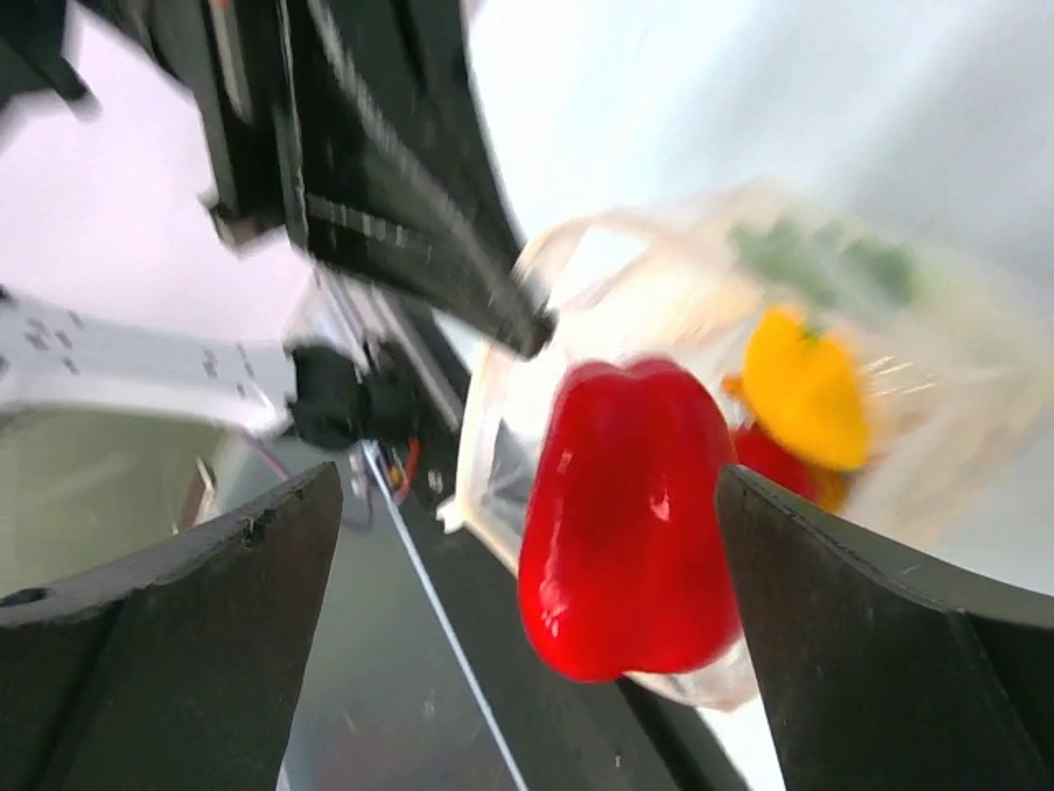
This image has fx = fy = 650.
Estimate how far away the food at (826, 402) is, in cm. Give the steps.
Real span ~ 6.9 cm
Opposite edges: (747, 351), (870, 430)
Span in the image = sqrt((870 - 747)**2 + (430 - 351)**2) = 146 px
Depth = focal length * real span / span in the image = 650 * 6.9 / 146 = 30.7 cm
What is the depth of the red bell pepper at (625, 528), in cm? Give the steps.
Real span ~ 9.0 cm
Opposite edges: (620, 367), (631, 669)
Span in the image = sqrt((631 - 620)**2 + (669 - 367)**2) = 302 px
Depth = focal length * real span / span in the image = 650 * 9.0 / 302 = 19.4 cm
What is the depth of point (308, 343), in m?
0.56
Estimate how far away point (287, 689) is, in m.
0.12
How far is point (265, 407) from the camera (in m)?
0.51
